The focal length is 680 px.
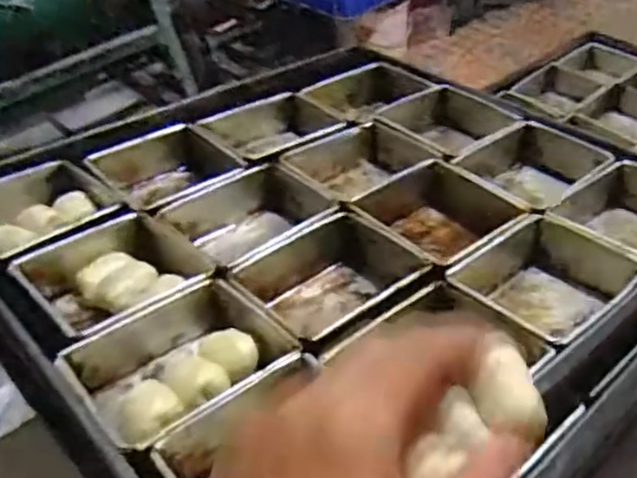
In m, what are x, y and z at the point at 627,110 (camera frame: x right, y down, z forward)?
(0.433, -0.182, 0.909)

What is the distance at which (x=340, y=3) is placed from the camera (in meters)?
2.543

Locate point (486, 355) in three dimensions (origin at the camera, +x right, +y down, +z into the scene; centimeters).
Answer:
(6.4, 4.5, 25.5)

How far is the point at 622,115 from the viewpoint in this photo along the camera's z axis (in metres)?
0.886

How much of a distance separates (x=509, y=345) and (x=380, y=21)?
8.444 ft

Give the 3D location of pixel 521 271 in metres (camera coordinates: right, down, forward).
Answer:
(0.155, 0.025, 0.506)

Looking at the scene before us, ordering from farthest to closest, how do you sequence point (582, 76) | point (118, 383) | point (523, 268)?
point (582, 76) > point (523, 268) > point (118, 383)

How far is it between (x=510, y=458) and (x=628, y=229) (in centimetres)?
34.9

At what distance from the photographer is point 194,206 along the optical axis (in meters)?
0.586

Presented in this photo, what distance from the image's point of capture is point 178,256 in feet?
1.695

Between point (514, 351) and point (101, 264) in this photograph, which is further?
point (101, 264)

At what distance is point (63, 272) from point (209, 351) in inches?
6.62

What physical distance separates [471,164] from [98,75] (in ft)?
7.572

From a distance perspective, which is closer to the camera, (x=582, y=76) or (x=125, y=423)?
(x=125, y=423)

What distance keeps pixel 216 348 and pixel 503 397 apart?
0.775 feet

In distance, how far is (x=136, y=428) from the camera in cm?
40.2

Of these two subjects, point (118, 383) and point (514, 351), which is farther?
point (118, 383)

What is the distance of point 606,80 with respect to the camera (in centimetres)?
95.5

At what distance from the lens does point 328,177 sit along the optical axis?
65.2 centimetres

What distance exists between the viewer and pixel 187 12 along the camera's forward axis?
2.638 metres

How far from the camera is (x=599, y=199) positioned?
21.75 inches

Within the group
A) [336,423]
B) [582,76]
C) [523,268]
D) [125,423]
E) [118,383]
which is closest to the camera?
[336,423]

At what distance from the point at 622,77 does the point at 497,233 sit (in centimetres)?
62.6
